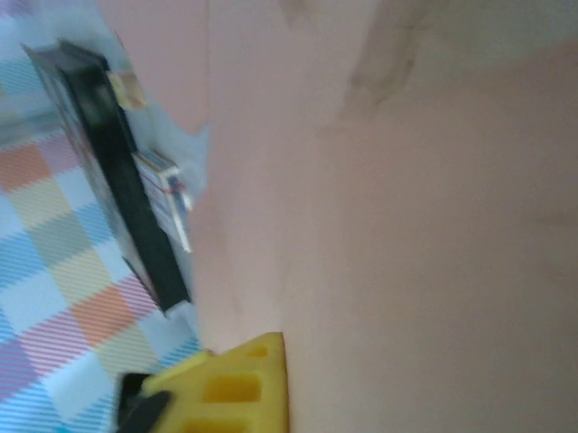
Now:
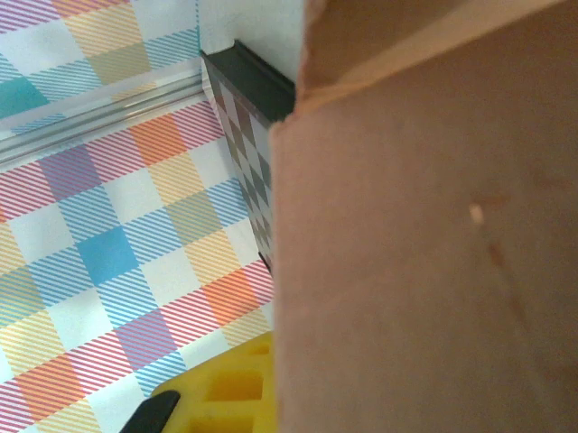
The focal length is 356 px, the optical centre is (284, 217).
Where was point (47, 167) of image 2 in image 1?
out of view
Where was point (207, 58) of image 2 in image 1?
[28, 50]
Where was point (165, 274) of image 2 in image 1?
[27, 298]
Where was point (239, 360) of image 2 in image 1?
on the gripper
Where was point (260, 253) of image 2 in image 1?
[124, 255]
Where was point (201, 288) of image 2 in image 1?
[70, 308]
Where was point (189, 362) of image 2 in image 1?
[55, 390]
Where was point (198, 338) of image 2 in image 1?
[66, 362]
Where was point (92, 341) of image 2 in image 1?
out of view
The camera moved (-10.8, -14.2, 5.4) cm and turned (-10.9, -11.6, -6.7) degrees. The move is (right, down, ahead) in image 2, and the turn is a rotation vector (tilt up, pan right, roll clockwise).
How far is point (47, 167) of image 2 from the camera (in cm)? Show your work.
In image 1: out of view, so can't triangulate
Depth by eye ≈ 66.4 cm
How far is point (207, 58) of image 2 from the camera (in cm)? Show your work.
In image 1: (28, 50)
Lens distortion: small
Corrected for the turn = (28, 50) rotated by (10.9, 11.6, 6.7) degrees = (126, -42)
Disparity in y = -42 - 58 = -100 px
Pixels from centre = -42 - 217 = -259 px
Depth = (focal length · move down - pixels from centre · move ahead) / disparity = (356 · (-14.2) - (-259) · 5.4) / (-100) = (-5055.2 - (-1398.6)) / (-100) = -3656.6 / (-100) = 36.6 cm
